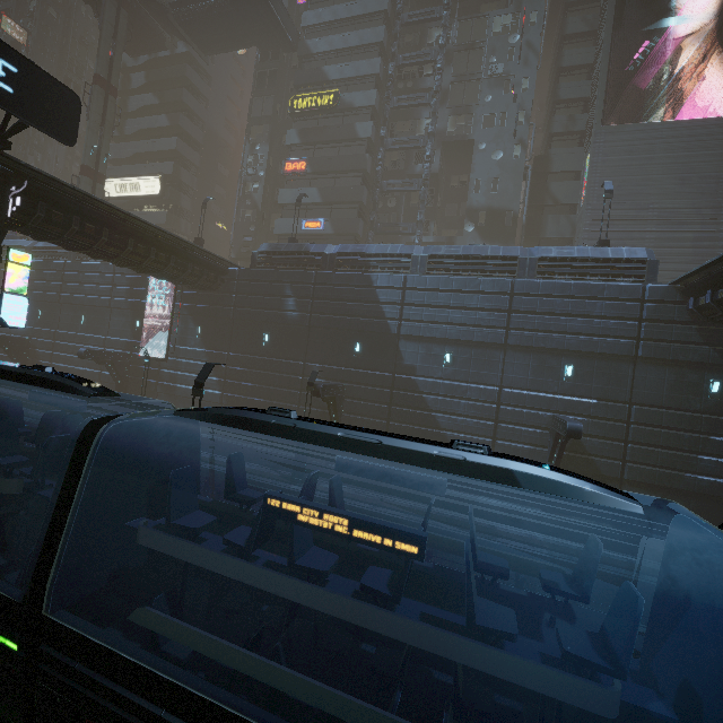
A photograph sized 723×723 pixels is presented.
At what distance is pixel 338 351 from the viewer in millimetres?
22906

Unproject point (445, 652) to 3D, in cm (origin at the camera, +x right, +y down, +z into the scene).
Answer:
(83, 286, 355)

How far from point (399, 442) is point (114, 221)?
1965 centimetres

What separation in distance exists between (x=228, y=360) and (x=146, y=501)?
20.0m

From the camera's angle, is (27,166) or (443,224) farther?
(443,224)

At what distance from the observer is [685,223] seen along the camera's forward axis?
1046 inches

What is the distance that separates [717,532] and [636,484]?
674 inches

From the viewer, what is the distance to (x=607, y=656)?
11.4 feet

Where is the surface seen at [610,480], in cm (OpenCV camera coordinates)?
(1235, 591, 1792)

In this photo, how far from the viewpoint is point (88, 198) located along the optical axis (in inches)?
642

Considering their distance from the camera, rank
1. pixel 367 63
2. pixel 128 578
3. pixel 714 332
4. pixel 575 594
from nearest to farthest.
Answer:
1. pixel 575 594
2. pixel 128 578
3. pixel 714 332
4. pixel 367 63

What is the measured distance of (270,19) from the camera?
34.2 meters

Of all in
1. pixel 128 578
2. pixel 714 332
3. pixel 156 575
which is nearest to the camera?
pixel 128 578

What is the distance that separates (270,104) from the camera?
38.9 m

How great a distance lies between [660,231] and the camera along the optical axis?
27.2 meters

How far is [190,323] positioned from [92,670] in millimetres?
24857

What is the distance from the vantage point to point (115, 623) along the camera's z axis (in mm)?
5906

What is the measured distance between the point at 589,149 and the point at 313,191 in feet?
79.4

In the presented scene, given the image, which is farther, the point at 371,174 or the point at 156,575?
the point at 371,174

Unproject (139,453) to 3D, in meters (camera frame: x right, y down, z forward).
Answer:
(-3.67, 1.52, 5.98)

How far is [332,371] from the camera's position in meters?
22.7

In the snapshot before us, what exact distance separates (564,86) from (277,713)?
146 ft

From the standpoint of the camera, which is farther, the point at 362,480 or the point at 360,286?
the point at 360,286
